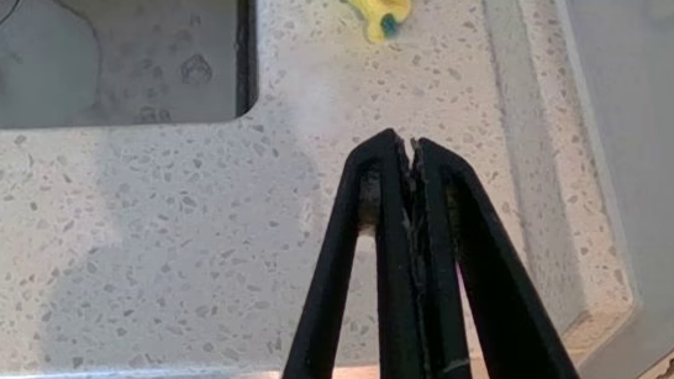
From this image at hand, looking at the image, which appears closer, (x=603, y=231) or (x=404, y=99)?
(x=603, y=231)

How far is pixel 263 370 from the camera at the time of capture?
0.282 meters

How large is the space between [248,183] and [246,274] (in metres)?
0.038

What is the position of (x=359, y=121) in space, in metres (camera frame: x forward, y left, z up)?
(0.330, -0.009, 0.028)

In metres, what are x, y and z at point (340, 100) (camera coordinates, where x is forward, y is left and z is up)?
(0.334, -0.001, 0.037)

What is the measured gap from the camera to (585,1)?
11.57 inches

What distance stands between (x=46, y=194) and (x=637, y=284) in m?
0.216

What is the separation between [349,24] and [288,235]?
4.19 inches

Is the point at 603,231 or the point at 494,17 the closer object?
the point at 603,231

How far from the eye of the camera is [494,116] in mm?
337

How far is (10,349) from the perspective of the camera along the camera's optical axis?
0.924ft

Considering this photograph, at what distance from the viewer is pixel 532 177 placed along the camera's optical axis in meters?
0.309

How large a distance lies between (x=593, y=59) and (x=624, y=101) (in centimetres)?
2.8

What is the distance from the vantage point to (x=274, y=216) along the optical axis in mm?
307

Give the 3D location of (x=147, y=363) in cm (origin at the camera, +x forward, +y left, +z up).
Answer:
(28.1, 6.7, -6.1)

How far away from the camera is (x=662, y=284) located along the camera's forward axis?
0.245m

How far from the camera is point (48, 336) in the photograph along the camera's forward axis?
284 millimetres

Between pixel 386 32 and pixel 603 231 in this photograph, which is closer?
pixel 603 231

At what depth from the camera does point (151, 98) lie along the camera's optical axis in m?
0.597

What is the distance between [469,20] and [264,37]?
0.093 metres

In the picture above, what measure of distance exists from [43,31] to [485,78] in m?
0.411
